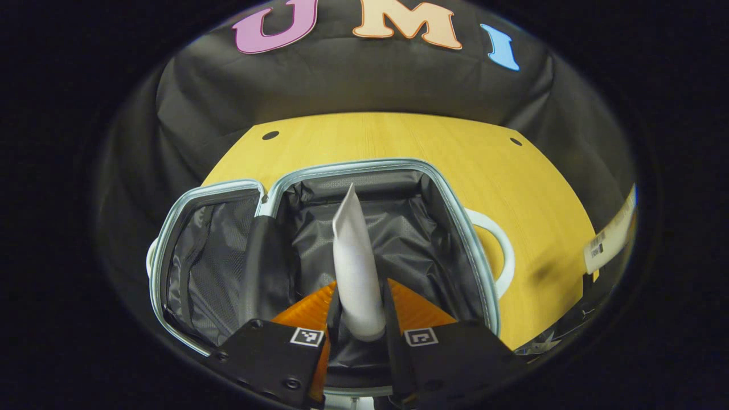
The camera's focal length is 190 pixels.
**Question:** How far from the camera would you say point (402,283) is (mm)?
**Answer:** ~196 mm.

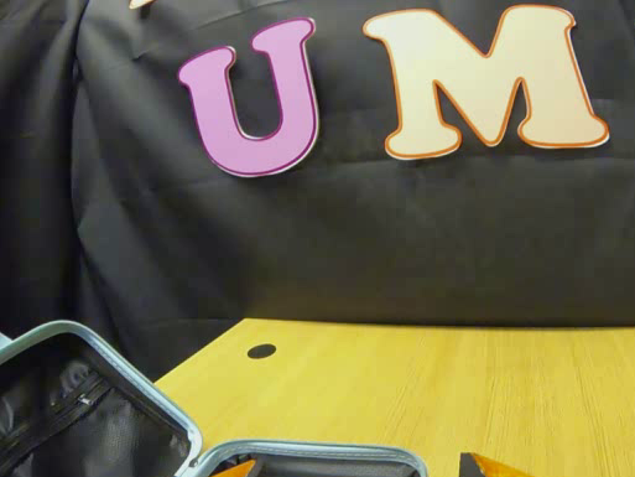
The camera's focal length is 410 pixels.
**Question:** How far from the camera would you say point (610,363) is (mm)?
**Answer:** ~454 mm.

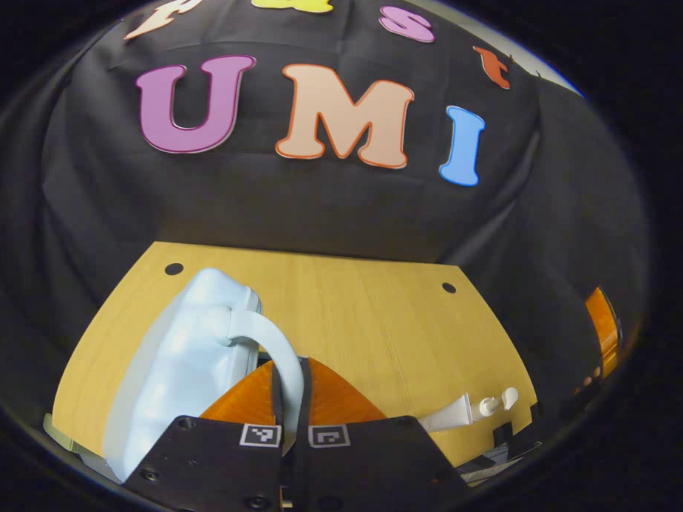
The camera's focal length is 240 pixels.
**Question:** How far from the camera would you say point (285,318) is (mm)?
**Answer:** ~489 mm.

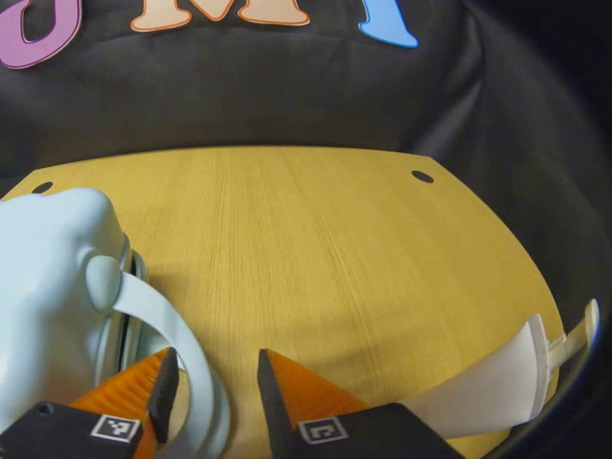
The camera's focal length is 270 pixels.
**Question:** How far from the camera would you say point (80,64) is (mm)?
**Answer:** ~282 mm.

